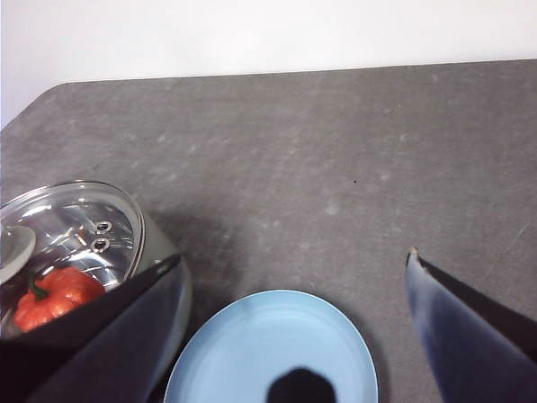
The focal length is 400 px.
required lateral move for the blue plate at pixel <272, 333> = left
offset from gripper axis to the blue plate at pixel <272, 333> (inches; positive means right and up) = [-1, -9]
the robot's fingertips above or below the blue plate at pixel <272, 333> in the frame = above
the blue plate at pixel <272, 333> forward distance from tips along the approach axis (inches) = 9
